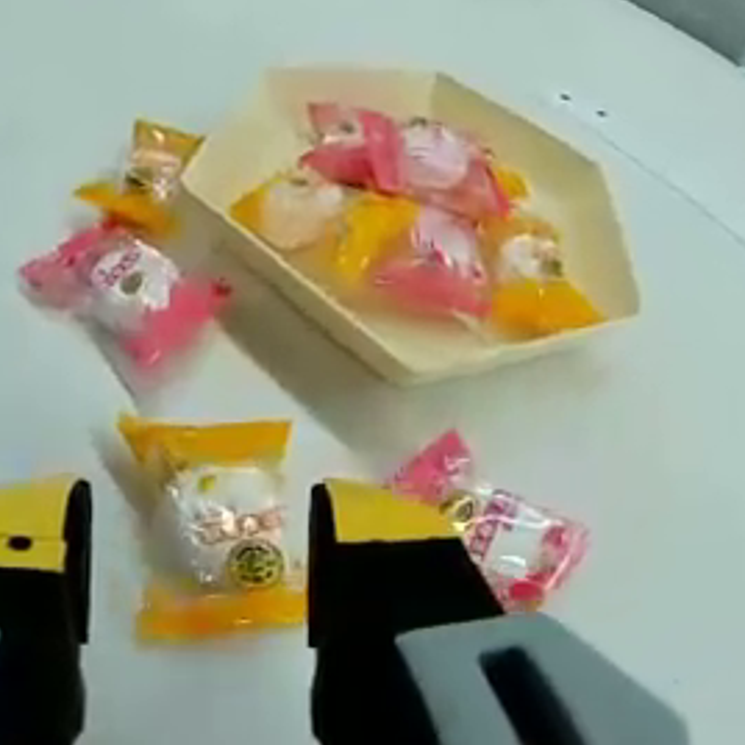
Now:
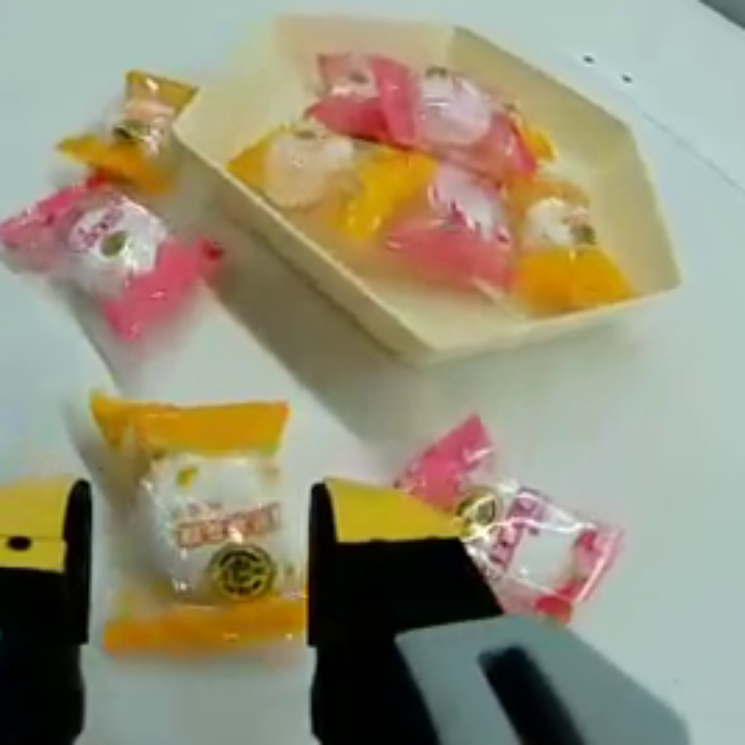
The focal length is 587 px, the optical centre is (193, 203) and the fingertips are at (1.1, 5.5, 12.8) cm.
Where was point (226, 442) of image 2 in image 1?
[239, 454]
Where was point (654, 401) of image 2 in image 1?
[620, 415]
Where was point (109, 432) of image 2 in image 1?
[137, 448]
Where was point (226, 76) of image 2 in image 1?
[223, 123]
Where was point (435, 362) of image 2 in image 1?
[417, 383]
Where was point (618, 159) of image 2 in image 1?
[587, 196]
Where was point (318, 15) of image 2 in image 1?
[307, 67]
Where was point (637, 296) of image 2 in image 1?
[602, 321]
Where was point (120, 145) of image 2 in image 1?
[132, 193]
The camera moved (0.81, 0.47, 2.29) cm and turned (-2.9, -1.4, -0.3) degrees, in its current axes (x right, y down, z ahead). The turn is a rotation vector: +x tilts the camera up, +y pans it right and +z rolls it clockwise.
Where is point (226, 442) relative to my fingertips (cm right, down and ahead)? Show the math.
Same point in image 1: (239, 454)
Lens distortion: significant, but it mostly cancels in the depth
Without the rotation = (239, 454) rotated by (2.9, 1.4, 0.3) degrees = (251, 420)
Disparity in x = 251 - 226 = 25 px
Pixels from centre = 251 - 193 = 58 px
Depth = (focal length · move right - pixels from centre · move ahead) / disparity = (587 · 0.81 - 58 · 2.29) / 25 = (475.47 - 132.82) / 25 = 342.65 / 25 = 13.7 cm
Right of the camera ≈ 0.8 cm
Down from the camera ≈ 5.9 cm
From the fingertips = (right, down, depth) - fingertips = (0.8, 5.9, 13.7) - (1.1, 5.5, 12.8) = (-0.3, 0.4, 0.9) cm
Between the fingers? maybe
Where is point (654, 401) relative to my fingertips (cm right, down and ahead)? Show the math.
Same point in image 1: (620, 415)
Lens distortion: too large to triangulate
Depth by eye ≈ 15.4 cm
Right of the camera ≈ 16.6 cm
Down from the camera ≈ 7.2 cm
From the fingertips = (right, down, depth) - fingertips = (16.6, 7.2, 15.4) - (1.1, 5.5, 12.8) = (15.5, 1.7, 2.6) cm
Between the fingers? no
